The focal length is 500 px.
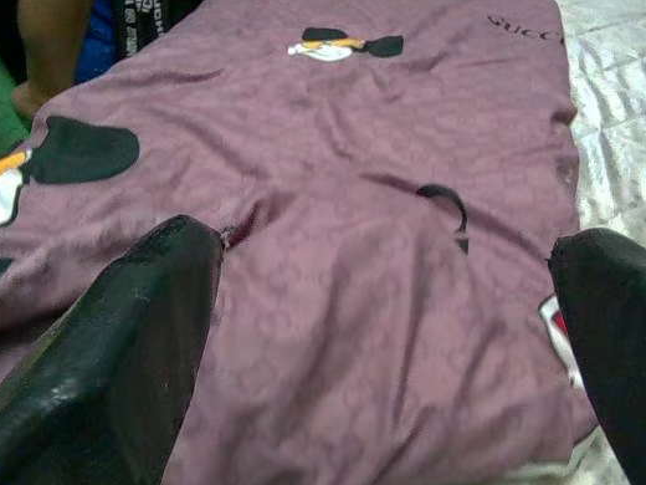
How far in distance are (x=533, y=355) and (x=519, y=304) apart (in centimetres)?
3.8

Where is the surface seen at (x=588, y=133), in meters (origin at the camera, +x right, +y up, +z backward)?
(0.246, 0.100, -0.455)

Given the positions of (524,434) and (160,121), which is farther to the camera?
(160,121)

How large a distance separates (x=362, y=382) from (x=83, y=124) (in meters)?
0.35

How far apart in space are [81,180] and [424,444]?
303 mm

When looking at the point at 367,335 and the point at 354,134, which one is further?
the point at 354,134

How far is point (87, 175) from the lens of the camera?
38.4 cm

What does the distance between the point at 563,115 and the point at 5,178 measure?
45.0 centimetres

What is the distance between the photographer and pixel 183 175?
39.0 cm

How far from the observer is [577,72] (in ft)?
1.81

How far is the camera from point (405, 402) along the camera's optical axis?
8.66 inches

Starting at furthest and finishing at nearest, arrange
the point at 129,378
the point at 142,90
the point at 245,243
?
the point at 142,90 → the point at 245,243 → the point at 129,378

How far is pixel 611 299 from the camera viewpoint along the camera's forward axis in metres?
0.08

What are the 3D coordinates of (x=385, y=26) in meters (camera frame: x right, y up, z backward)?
(0.076, 0.261, -0.603)

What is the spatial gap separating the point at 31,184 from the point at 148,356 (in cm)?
36.7

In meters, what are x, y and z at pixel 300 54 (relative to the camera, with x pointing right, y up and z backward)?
(-0.025, 0.202, -0.541)

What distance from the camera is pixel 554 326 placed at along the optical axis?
269 mm

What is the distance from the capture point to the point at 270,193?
27.1cm

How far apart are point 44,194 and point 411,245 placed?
10.66 inches

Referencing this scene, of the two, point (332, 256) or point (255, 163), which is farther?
point (255, 163)

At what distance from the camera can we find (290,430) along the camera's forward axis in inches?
8.40

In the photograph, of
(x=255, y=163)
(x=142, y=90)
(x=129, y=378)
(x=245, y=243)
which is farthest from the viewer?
(x=142, y=90)

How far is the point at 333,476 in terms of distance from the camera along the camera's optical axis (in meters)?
0.22
